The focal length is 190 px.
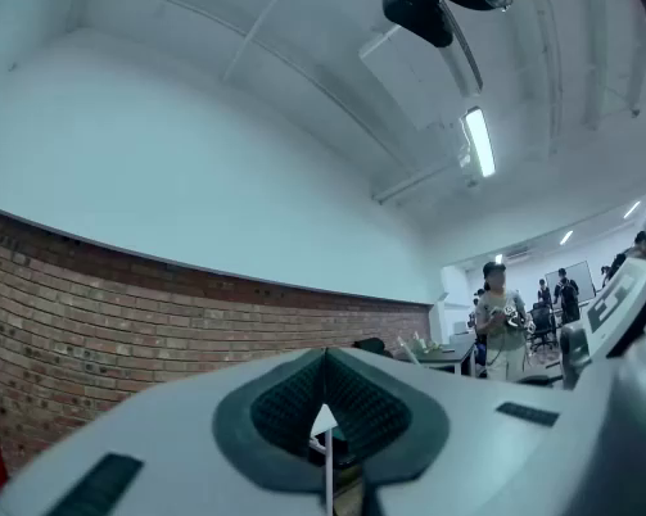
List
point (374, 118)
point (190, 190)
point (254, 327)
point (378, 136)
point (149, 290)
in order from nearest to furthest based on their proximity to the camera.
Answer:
point (149, 290) < point (190, 190) < point (254, 327) < point (374, 118) < point (378, 136)

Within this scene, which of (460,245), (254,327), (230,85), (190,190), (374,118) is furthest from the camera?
(460,245)

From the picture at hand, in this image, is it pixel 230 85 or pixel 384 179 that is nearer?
pixel 230 85

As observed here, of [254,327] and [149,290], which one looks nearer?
[149,290]

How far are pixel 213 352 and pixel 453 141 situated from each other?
2721 millimetres

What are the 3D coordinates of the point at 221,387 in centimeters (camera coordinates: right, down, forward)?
(-4.0, 5.1, 6.3)

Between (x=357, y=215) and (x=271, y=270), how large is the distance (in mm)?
1245

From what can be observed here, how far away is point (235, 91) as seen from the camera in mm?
1302

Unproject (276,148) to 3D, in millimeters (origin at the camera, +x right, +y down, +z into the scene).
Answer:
(-389, -927, 1478)

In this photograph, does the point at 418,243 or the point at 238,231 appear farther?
the point at 418,243

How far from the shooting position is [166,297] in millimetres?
834

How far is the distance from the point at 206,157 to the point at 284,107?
109.3 cm

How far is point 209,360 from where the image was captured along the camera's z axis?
2.928ft

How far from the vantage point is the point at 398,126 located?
1.90m

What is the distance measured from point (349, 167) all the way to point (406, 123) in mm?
852

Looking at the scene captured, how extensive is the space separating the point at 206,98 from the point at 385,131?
6.159 feet

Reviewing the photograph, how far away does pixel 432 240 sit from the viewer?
3448mm

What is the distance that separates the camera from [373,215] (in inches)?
91.09

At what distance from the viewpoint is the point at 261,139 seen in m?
1.38

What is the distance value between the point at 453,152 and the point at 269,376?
8.232 ft

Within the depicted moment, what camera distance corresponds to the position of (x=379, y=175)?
8.416 feet

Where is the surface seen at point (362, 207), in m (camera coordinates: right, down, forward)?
(0.463, -0.591, 2.185)

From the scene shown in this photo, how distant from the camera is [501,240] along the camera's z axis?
253.4cm
